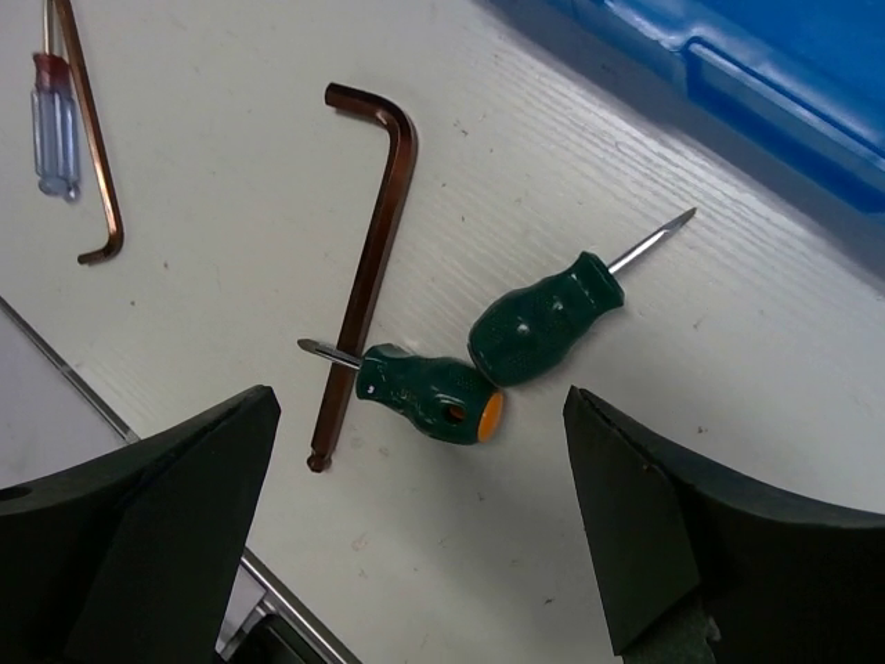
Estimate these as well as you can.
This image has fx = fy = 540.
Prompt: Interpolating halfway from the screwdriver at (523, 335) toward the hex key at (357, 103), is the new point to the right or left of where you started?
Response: left

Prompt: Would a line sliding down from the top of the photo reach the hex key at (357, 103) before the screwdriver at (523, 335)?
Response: yes

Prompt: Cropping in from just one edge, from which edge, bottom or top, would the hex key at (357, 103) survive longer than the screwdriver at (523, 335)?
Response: bottom

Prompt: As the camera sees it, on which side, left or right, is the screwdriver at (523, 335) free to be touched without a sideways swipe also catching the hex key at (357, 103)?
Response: right

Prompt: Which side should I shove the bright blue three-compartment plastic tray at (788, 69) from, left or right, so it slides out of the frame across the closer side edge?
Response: left

